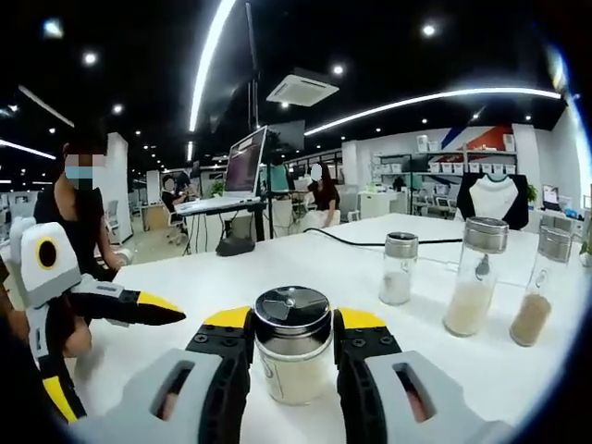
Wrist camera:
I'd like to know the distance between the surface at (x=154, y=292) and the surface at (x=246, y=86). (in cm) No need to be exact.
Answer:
Estimated: 62 centimetres.
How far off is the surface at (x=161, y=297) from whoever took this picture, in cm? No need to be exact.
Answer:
Approximately 24 centimetres.
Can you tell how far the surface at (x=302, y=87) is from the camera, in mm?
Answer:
Roughly 2517 millimetres from the viewpoint.
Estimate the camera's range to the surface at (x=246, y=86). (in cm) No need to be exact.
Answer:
About 51 centimetres.
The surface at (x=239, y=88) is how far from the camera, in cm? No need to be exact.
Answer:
Roughly 51 centimetres.
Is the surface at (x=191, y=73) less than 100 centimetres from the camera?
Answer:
no
